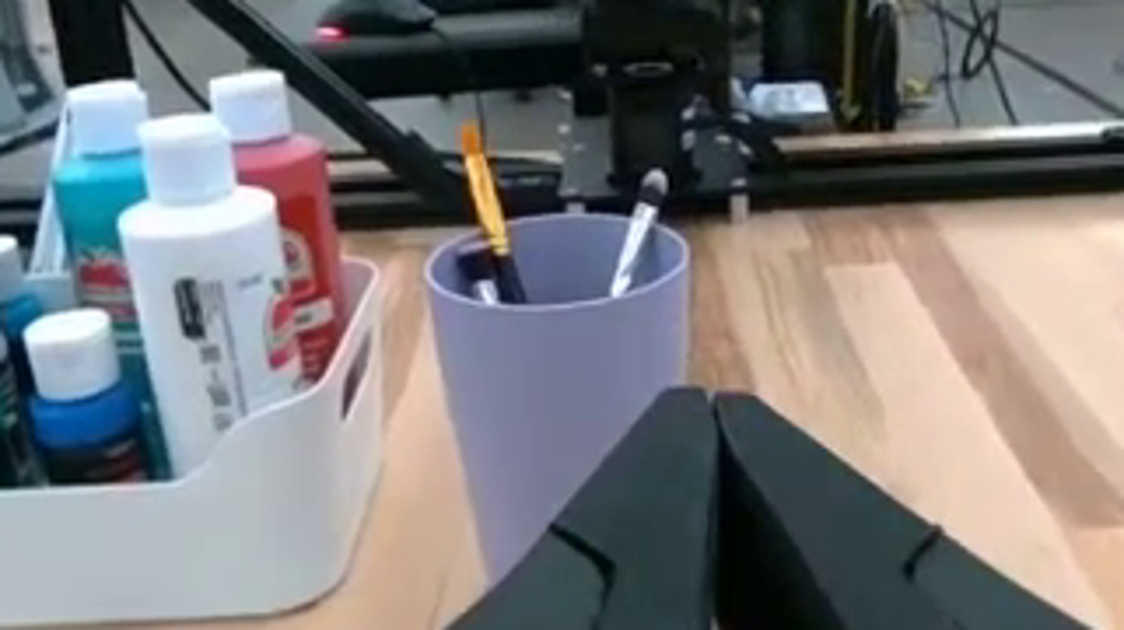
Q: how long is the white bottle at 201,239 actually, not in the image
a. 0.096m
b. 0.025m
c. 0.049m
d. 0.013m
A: a
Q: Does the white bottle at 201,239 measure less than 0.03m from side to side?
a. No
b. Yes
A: a
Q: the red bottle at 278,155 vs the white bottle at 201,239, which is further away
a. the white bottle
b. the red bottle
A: b
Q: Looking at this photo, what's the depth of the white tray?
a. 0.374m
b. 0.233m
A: a
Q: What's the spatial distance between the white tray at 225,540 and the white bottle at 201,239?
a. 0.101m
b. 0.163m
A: a
